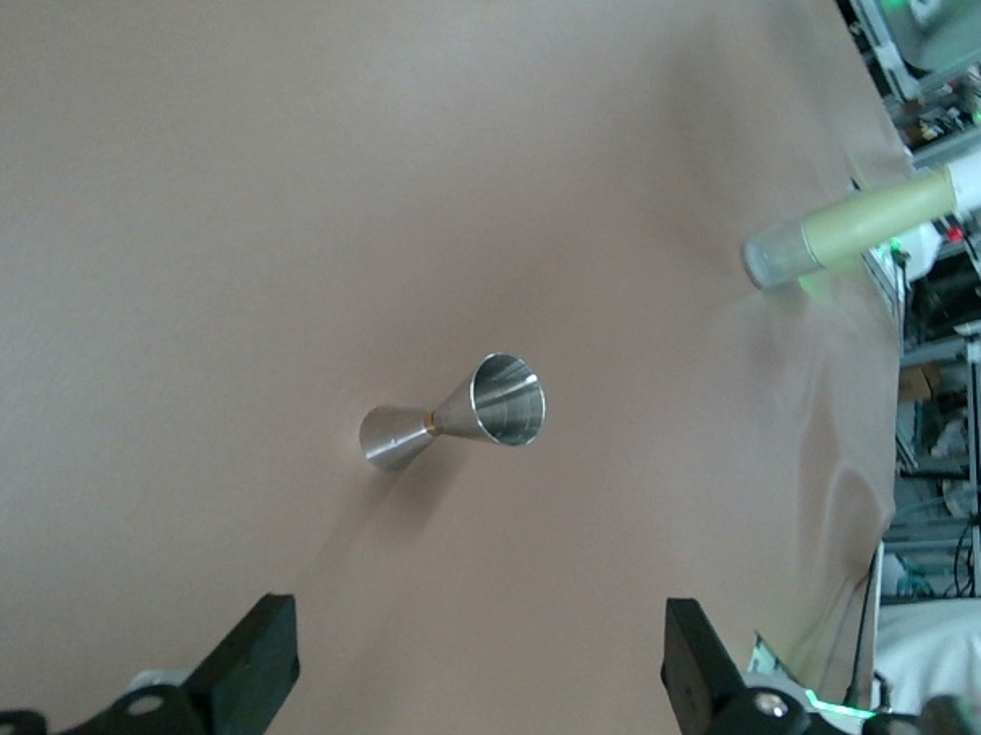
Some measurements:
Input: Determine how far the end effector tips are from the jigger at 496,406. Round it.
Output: approximately 0.17 m
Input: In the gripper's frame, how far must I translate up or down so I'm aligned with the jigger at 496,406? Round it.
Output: 0.03 m up
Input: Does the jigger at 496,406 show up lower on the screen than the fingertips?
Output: no
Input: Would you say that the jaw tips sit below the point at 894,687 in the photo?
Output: no
